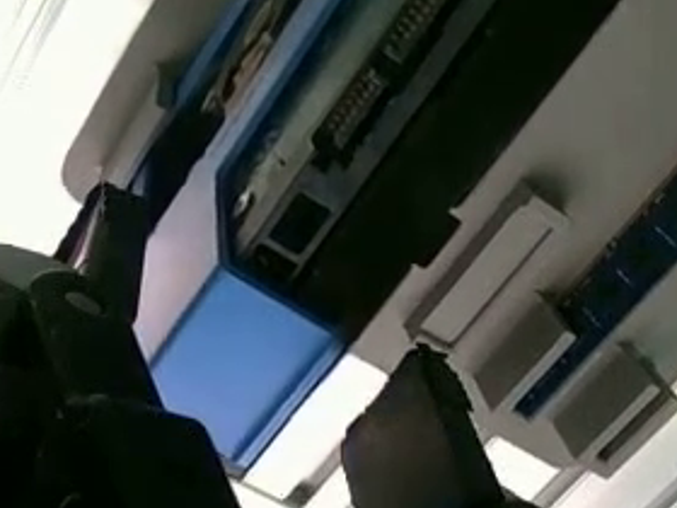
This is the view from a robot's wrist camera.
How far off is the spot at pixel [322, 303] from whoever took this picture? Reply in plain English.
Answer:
Depth: 14.0 cm.
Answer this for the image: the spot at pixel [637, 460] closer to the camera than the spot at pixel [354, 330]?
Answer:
no
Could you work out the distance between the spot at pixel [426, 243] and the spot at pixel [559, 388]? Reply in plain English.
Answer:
Around 17.8 cm.
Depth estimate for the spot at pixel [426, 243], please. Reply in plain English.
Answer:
The spot at pixel [426, 243] sits about 13.9 cm away.
